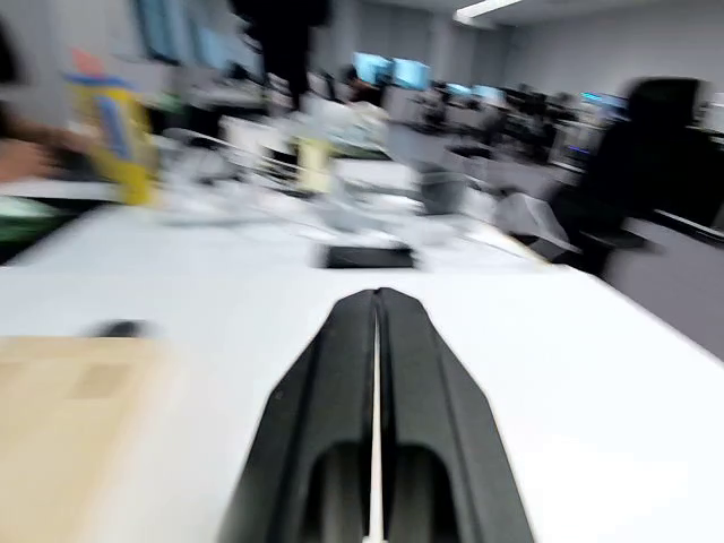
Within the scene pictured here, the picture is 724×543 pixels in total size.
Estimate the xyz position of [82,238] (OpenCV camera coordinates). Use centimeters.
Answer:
(-43.8, -7.5, 52.8)

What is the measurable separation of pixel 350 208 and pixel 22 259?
470mm

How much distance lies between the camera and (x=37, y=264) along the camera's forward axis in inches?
17.55

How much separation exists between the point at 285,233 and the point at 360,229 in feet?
0.44

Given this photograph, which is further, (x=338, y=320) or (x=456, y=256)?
(x=456, y=256)

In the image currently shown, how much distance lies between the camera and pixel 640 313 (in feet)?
1.51

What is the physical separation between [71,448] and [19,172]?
2.677 ft

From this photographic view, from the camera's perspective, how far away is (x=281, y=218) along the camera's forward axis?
0.65 m

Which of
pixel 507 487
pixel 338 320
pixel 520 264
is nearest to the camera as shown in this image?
pixel 507 487

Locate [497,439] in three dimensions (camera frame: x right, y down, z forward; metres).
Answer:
(0.022, 0.026, 0.058)

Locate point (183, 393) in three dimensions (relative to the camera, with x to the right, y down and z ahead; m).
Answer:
(-0.153, 0.089, 0.287)

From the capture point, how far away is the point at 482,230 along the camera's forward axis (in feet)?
2.26

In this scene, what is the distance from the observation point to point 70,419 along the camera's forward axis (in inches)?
9.10

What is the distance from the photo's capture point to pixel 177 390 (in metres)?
0.29

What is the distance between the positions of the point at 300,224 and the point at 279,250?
0.408ft

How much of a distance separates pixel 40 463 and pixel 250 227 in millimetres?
468

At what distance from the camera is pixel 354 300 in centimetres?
8.5

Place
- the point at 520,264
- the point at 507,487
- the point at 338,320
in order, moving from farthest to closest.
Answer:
the point at 520,264, the point at 338,320, the point at 507,487

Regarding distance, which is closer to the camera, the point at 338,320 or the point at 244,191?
the point at 338,320

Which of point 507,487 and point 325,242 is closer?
point 507,487

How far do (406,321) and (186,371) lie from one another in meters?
0.29

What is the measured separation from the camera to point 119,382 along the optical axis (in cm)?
26.2

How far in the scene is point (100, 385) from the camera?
0.851 feet
